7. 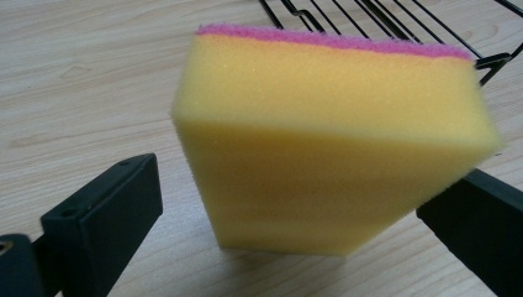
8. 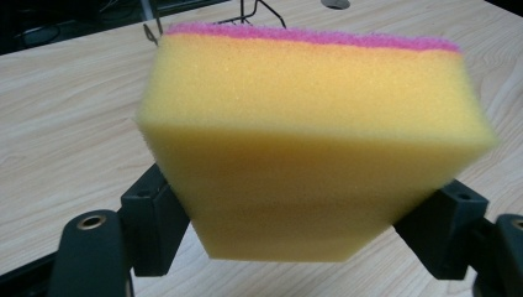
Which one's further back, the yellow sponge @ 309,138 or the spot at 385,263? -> The spot at 385,263
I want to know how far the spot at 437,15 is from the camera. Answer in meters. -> 0.441 m
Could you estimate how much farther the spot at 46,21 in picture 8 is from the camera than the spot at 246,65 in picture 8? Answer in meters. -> 1.456 m
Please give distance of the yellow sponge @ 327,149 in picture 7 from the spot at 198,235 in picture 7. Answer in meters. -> 0.112 m
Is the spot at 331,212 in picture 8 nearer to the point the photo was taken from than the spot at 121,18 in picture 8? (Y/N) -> Y
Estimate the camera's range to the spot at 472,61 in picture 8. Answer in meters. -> 0.367 m
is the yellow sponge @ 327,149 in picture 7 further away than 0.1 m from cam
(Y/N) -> N
